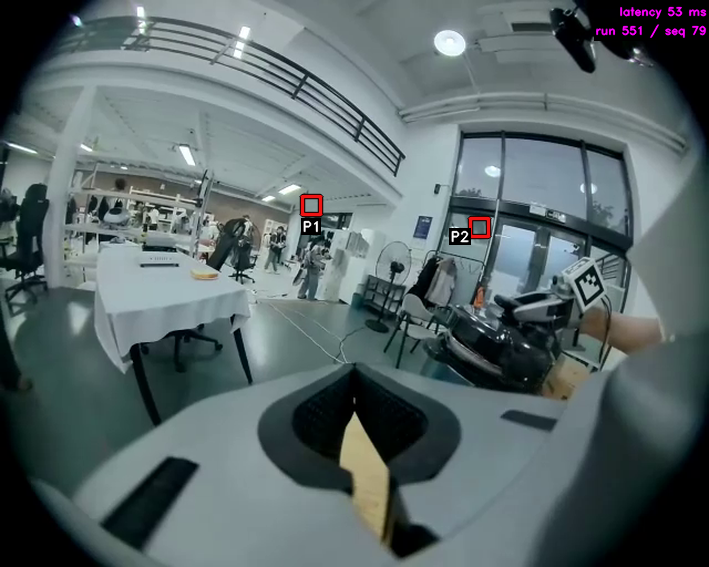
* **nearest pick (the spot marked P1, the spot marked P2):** the spot marked P2
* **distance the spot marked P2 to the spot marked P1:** 4.9 meters
